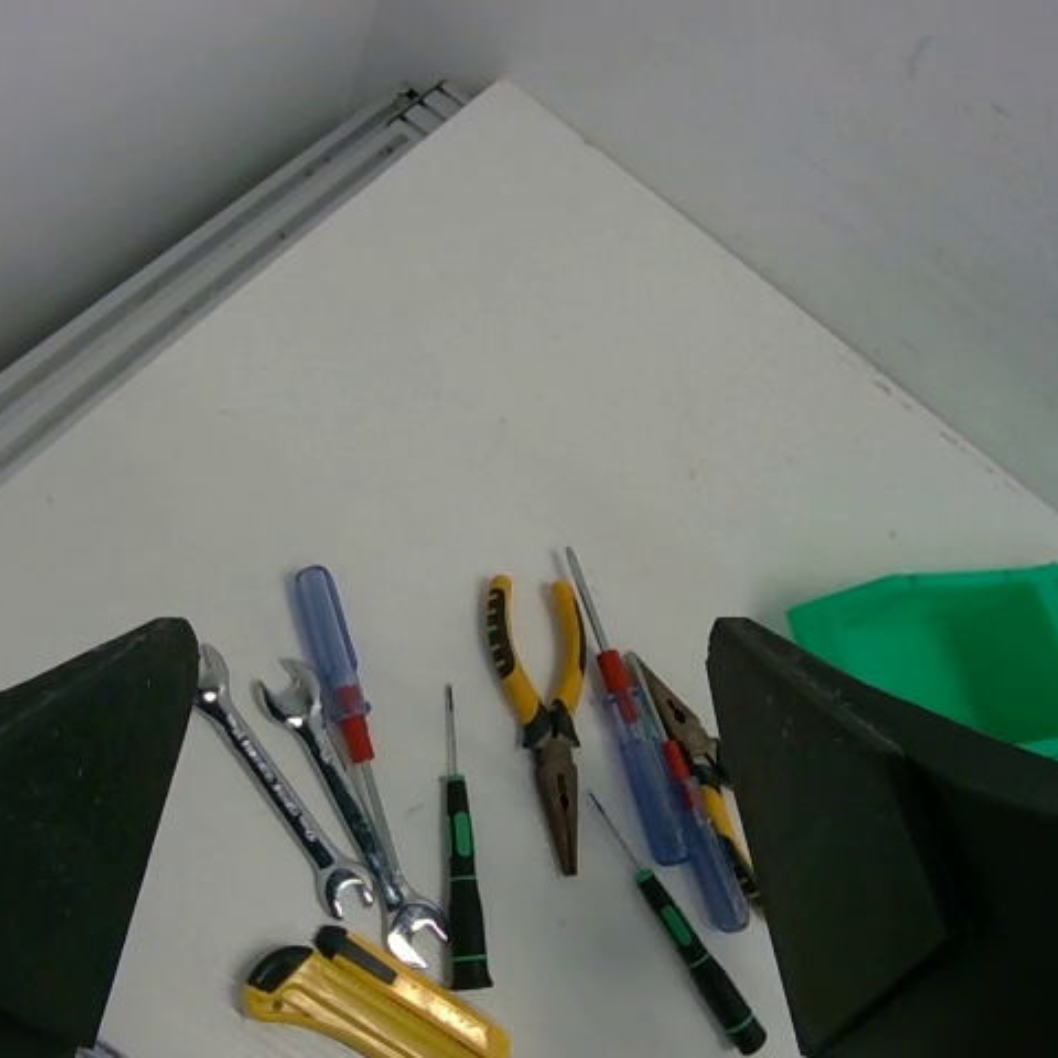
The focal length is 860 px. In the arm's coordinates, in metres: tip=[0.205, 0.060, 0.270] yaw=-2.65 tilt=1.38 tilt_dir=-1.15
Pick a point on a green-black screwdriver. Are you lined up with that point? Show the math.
Green-black screwdriver: pixel (721, 992)
Where the gripper would land if lowered straight down: (248, 853)
Gap right in the image ≈ 0.239 m
Gap up in the image ≈ -0.056 m
Image right, in the arm's axes = (cos(yaw), sin(yaw)) = (cos(-2.65), sin(-2.65)) = (-0.882, -0.472)
Image up, in the arm's axes = (-sin(yaw), cos(yaw)) = (0.472, -0.882)
Move = gap right × image right + gap up × image up = 0.239 × (-0.882, -0.472) + (-0.056) × (0.472, -0.882) = (-0.237, -0.063) m
Target = tip + move = (0.205, 0.060) + (-0.237, -0.063) = (-0.032, -0.003) m
Distance to move = √((-0.237)² + (-0.063)²) = 0.245 m
Lined up (within 0.02 m)? 0.245 ≥ 0.02, so no
